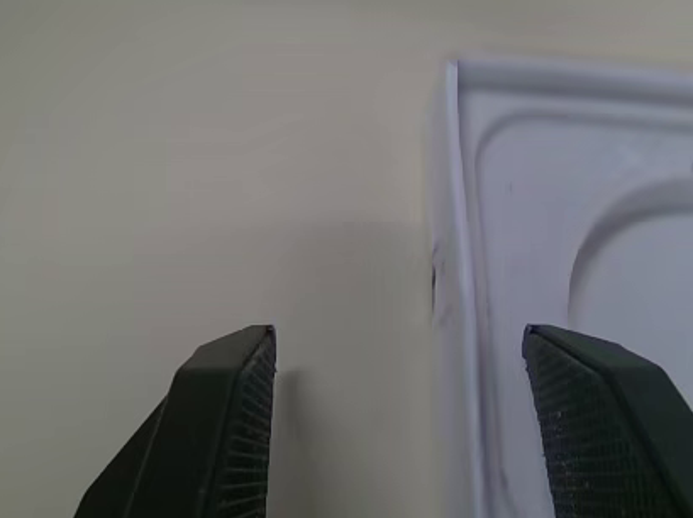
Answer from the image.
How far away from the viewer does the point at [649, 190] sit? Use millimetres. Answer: Roughly 120 mm
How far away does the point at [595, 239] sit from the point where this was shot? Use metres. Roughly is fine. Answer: Roughly 0.12 m
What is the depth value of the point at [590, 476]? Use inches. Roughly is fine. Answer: Roughly 3 in
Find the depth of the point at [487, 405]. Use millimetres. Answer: Roughly 101 mm
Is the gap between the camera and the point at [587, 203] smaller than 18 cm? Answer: Yes
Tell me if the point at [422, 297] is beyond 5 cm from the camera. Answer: Yes
